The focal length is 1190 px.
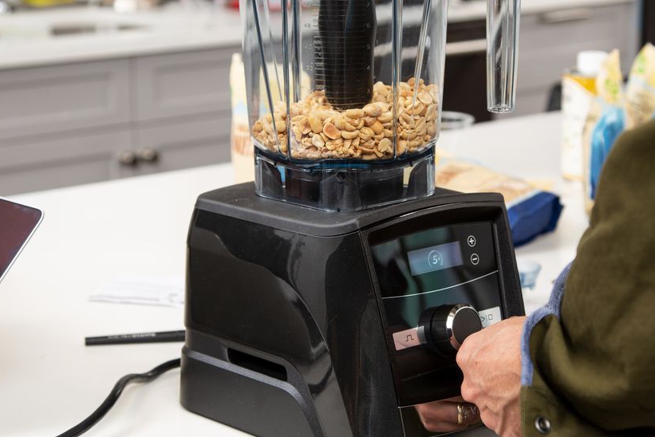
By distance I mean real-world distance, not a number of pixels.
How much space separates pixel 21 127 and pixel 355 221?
1.97 m

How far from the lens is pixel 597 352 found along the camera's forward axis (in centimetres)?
74

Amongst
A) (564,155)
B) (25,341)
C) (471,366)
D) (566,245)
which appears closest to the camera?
(471,366)

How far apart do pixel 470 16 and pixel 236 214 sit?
247cm

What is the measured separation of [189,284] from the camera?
1.03 m

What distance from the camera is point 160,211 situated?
1603 mm

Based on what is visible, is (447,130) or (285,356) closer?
(285,356)

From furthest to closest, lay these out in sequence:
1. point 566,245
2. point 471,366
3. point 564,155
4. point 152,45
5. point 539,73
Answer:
point 539,73, point 152,45, point 564,155, point 566,245, point 471,366

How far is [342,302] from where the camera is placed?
3.03ft

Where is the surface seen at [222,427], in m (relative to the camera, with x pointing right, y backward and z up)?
(-0.09, -1.01, -0.18)

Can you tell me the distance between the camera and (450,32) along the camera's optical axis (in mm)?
3233

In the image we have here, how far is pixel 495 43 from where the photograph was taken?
3.56 feet

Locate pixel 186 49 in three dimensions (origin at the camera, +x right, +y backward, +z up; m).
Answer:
(-0.34, -2.92, 0.41)

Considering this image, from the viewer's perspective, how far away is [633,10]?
12.6 feet

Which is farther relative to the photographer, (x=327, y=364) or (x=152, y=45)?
(x=152, y=45)

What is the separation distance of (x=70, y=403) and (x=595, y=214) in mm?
521

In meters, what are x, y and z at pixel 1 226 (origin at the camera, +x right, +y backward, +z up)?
(-0.28, -1.04, -0.01)

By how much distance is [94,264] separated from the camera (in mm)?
1394

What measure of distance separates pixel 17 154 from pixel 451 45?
113 cm

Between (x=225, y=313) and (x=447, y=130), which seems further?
(x=447, y=130)

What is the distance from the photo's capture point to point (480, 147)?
6.23ft

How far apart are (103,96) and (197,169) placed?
110 centimetres

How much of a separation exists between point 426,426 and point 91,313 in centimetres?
44
